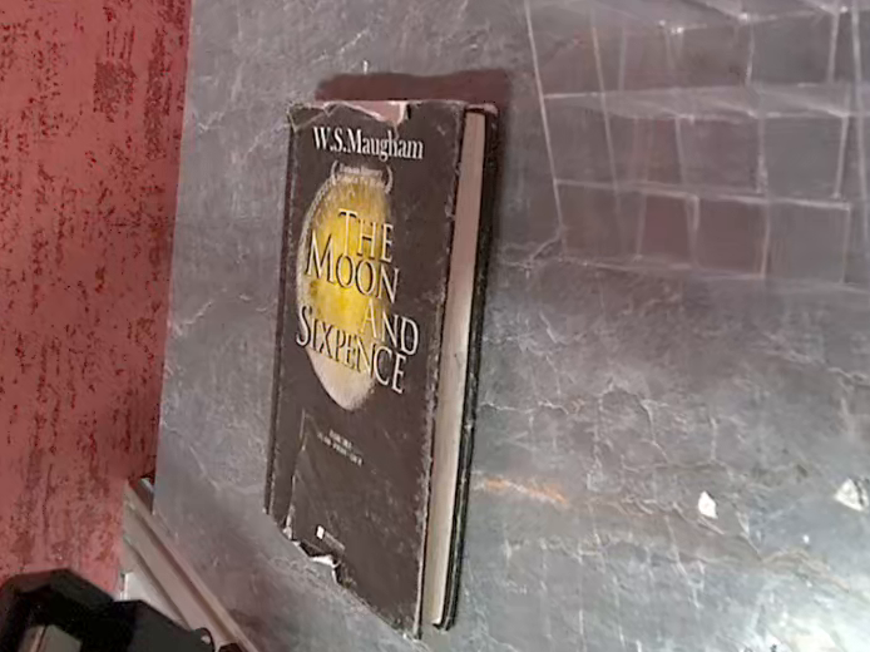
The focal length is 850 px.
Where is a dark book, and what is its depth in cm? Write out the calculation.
Position in the image: (394, 166)
Endpoints: (360, 597), (396, 102)
Span in the image = sqrt((396 - 360)**2 + (597 - 102)**2) = 496 px
Real span ~ 21.6 cm
Distance = focal length * real span / span in the image = 850 * 21.6 / 496 = 37.0 cm
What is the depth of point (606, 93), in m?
0.31
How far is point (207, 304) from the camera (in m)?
0.58
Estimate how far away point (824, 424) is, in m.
0.25
